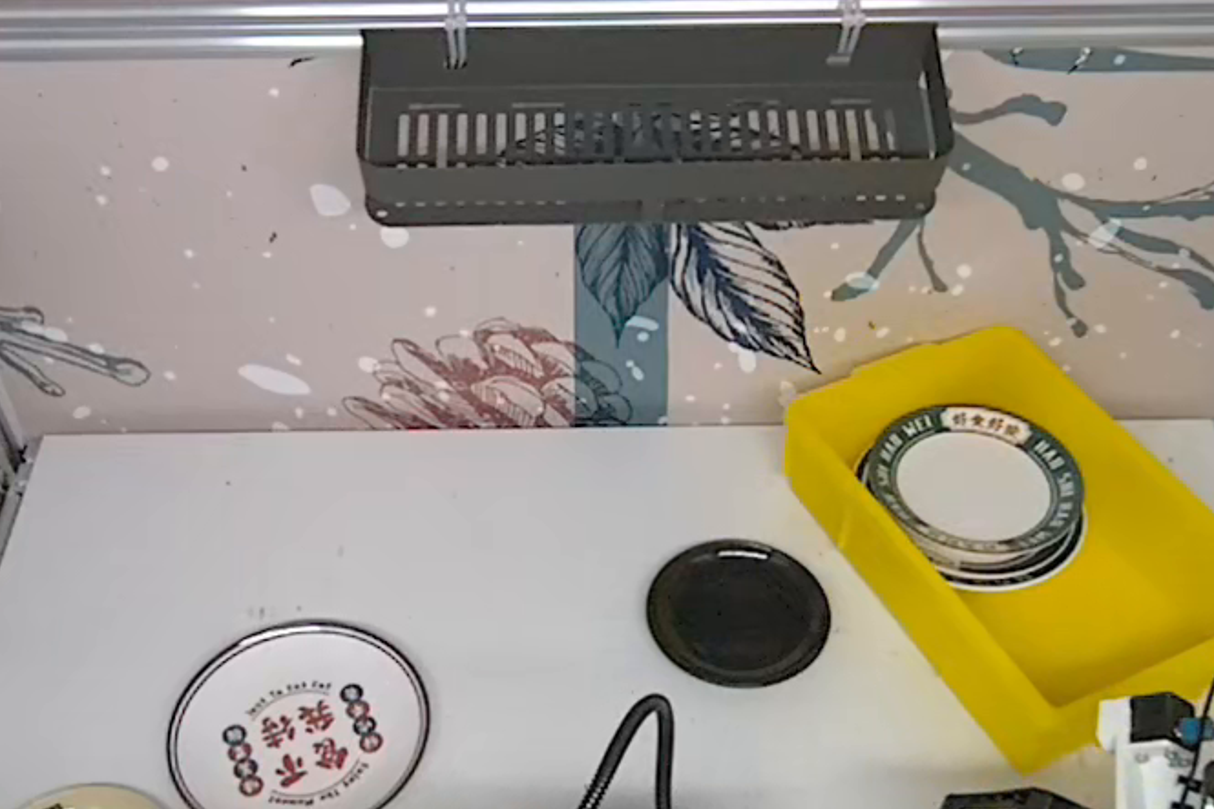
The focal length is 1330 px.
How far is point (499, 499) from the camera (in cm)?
127.6
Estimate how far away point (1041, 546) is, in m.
1.113
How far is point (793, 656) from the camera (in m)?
1.072
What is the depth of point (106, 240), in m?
1.133
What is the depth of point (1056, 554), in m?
1.113
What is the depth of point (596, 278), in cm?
117.8
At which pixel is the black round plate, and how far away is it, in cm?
(743, 616), 108.2 cm
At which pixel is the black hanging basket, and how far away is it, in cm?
(444, 136), 97.0 cm
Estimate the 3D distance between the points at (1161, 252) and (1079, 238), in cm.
7.4
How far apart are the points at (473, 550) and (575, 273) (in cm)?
26.1
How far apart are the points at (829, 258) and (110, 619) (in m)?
0.695
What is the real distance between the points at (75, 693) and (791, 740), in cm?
57.7
